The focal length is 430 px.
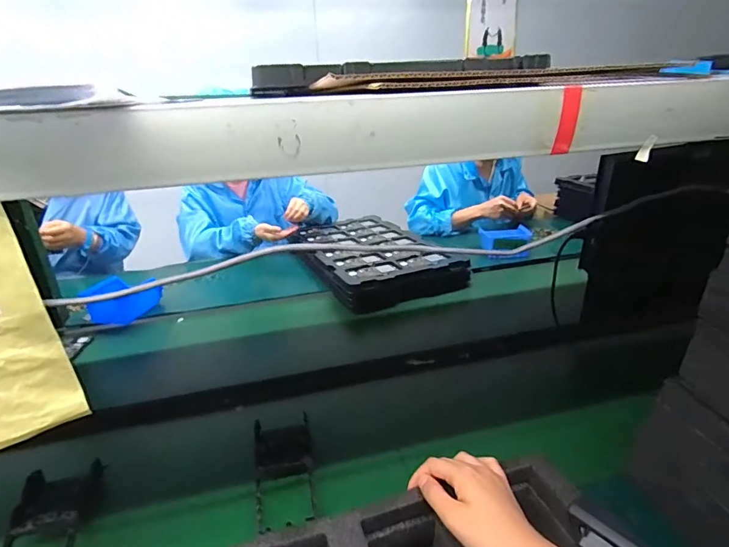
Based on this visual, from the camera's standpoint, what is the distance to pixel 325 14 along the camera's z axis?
7.212 ft

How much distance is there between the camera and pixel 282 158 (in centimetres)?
29.3

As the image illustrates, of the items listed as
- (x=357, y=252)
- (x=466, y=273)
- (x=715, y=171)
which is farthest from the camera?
(x=357, y=252)

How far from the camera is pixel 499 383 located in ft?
2.572

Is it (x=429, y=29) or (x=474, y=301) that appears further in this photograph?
(x=429, y=29)

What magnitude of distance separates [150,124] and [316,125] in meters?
0.103

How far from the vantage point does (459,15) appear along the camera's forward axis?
7.731 ft

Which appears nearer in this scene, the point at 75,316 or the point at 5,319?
the point at 5,319

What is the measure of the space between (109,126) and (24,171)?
0.058m

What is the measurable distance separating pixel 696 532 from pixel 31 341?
639 mm

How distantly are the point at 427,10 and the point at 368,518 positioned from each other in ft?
8.233

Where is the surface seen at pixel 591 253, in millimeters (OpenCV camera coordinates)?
(423, -37, 814)

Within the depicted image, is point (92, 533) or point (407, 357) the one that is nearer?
point (92, 533)

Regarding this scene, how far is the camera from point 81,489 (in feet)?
1.740

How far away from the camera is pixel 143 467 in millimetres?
646

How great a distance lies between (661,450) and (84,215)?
1539mm

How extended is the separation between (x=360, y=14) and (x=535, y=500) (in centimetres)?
237.5

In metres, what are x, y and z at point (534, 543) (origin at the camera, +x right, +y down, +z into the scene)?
(0.142, 0.226, 0.363)

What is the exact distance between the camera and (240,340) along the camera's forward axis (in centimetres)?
93.5

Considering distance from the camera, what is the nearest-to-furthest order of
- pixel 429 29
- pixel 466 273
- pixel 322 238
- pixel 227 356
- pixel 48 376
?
pixel 48 376 < pixel 227 356 < pixel 466 273 < pixel 322 238 < pixel 429 29

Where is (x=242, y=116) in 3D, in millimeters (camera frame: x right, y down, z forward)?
(-79, -102, 278)

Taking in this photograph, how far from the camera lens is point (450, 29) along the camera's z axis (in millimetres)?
2362

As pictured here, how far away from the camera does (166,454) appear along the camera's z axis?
2.170 feet
